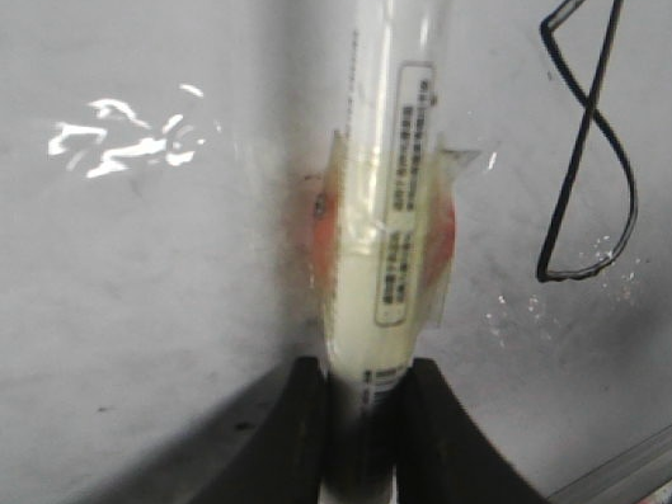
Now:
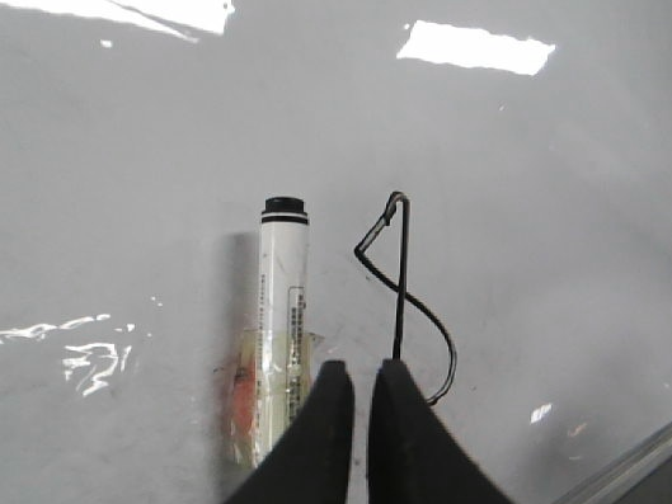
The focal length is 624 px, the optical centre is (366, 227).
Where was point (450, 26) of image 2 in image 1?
out of view
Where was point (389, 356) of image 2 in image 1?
[554, 200]
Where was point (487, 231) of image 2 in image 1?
out of view
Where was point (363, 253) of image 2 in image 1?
[552, 33]
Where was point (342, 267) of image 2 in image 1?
[519, 49]
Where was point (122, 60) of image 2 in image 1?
out of view
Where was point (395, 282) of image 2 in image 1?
[585, 90]
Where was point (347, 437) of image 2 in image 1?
on the gripper
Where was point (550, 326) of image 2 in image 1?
out of view
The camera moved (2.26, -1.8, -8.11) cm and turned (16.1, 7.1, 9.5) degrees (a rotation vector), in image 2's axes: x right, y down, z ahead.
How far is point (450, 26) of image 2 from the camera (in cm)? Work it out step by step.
Same point in image 1: out of view, so can't triangulate
Depth: about 30.2 cm
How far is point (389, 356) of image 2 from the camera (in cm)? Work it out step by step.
Same point in image 1: (554, 200)
Lens distortion: small
Corrected for the turn = (554, 200) rotated by (-16.1, -7.1, -9.5) degrees = (483, 351)
Disparity in x = 483 - 389 = 94 px
Pixels from centre = 483 - 366 = 117 px
Depth = (focal length * move right - pixels from centre * move ahead) / disparity = (624 * 2.26 - 117 * (-8.11)) / 94 = (1410.24 - (-948.87)) / 94 = 2359.11 / 94 = 25.1 cm
